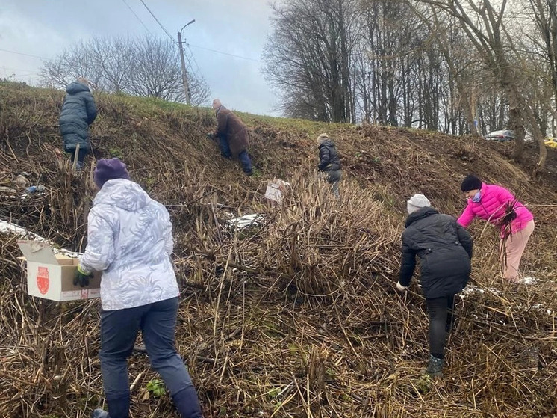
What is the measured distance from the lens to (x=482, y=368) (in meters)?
3.23

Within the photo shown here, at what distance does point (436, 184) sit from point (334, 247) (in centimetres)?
731

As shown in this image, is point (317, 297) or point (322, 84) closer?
point (317, 297)

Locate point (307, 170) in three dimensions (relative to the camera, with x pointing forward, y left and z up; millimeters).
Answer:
(7664, -524, 689)

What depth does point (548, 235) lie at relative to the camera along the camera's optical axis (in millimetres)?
7848

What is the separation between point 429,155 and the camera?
40.3 feet

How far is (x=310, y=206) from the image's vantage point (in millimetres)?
4711

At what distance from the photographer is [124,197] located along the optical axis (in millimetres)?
2449

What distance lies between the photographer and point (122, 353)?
243 centimetres

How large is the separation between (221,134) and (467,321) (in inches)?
233

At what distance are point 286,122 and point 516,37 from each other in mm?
8333

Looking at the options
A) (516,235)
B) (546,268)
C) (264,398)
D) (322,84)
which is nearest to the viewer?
(264,398)

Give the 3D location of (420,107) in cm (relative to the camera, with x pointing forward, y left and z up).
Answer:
(2742, -903, 645)

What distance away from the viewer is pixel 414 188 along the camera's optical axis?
10.3 meters

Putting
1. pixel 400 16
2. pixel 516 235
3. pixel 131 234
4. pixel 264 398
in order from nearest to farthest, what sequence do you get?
pixel 131 234 < pixel 264 398 < pixel 516 235 < pixel 400 16

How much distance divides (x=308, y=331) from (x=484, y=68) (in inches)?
476

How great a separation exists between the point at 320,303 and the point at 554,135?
24.3 m

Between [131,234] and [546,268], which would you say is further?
[546,268]

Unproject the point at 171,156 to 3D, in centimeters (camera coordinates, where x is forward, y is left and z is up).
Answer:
(768, 191, 93)

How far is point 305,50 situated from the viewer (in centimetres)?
2673

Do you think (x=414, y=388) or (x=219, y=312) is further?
(x=219, y=312)

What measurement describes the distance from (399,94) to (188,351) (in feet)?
88.2

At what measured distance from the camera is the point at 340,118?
85.5ft
